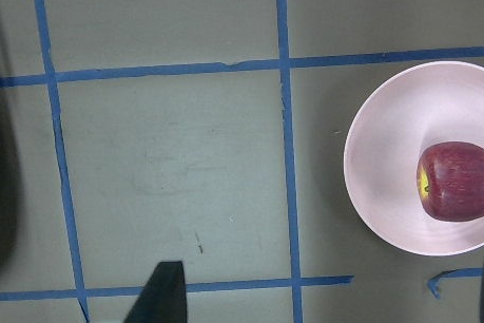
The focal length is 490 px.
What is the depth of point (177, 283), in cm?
13.5
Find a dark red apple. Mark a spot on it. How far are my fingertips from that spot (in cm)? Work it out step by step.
Where the fingertips would meet: at (332, 273), depth: about 15.9 cm
Dark red apple: at (459, 181), depth: about 44.1 cm
Forward = object depth - fingertip depth = 44.1 - 15.9 = 28.2 cm
Right of the fingertips: about 13.4 cm
Down from the fingertips: about -1.4 cm
Total distance = sqrt(forward^2 + right^2 + down^2) = sqrt(28.2^2 + 13.4^2 + (-1.4)^2) = 31.3 cm
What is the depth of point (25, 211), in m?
0.528
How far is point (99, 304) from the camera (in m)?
0.548
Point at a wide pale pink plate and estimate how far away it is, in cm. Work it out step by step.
Position in the image: (393, 208)
Edge pixels: (442, 61), (442, 255)
Size in the image = 255 - 61 = 194 px
True size: about 19.7 cm
Depth = focal length * true size / size in the image = 490 * 19.7 / 194 = 49.8 cm
